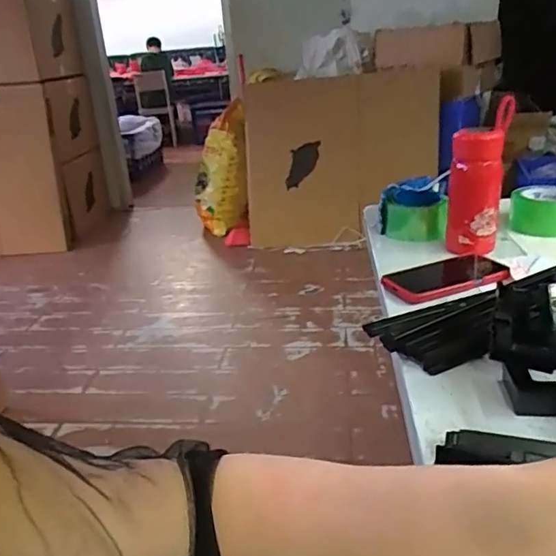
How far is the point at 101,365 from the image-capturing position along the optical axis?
6.200 feet

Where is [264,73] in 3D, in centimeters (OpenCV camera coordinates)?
(-6.9, -100.9, 270.4)

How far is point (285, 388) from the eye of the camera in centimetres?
180.2

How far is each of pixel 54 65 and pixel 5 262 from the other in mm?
975

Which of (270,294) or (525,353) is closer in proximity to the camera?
(525,353)

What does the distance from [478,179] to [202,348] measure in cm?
141.5

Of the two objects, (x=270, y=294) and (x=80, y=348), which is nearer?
(x=80, y=348)

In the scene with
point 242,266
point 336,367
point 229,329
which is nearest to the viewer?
point 336,367

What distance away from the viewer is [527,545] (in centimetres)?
23.3

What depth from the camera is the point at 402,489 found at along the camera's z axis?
275 mm

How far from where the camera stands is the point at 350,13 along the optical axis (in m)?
2.50

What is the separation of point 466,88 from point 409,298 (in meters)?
2.12

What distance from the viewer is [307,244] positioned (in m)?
2.85

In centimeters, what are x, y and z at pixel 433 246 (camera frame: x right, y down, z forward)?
(24.5, -5.0, 86.5)

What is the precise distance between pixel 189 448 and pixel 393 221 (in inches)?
24.60

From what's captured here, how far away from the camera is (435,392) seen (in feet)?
1.73

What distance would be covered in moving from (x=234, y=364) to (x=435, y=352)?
1.42 m

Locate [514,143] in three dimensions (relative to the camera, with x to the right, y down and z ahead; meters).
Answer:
(1.135, -0.647, 2.660)

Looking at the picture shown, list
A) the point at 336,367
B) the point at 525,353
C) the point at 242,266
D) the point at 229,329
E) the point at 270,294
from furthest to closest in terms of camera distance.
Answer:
1. the point at 242,266
2. the point at 270,294
3. the point at 229,329
4. the point at 336,367
5. the point at 525,353

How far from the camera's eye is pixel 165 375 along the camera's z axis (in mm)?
1880

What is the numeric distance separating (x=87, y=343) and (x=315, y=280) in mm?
1060

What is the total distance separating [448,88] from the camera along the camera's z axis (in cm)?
247.7
